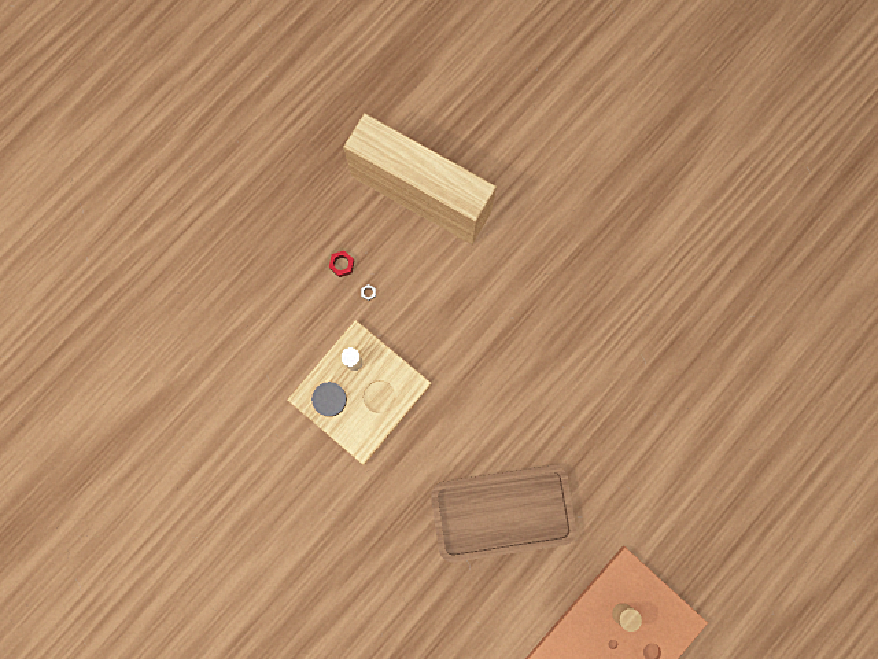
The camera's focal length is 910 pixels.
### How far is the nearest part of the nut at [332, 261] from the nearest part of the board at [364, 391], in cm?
3.5 centimeters

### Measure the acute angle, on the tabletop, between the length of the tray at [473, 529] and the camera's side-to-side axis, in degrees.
8°

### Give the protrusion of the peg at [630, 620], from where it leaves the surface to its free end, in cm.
2.5 centimeters

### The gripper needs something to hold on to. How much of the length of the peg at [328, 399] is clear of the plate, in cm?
0.7 centimeters

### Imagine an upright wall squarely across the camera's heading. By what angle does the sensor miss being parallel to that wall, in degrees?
81°

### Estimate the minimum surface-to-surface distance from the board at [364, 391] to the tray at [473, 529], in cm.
4.7 centimeters

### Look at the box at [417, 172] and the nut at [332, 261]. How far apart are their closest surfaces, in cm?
5.1 centimeters

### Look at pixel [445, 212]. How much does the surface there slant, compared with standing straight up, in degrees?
1°

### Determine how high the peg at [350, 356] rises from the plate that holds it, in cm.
3.2 centimeters

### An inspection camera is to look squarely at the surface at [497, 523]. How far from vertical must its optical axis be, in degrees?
0°

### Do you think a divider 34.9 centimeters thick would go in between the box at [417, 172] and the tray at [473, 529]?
nope

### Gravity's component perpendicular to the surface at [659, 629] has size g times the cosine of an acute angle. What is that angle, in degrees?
0°

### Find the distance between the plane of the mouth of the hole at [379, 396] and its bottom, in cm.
0.5 centimeters

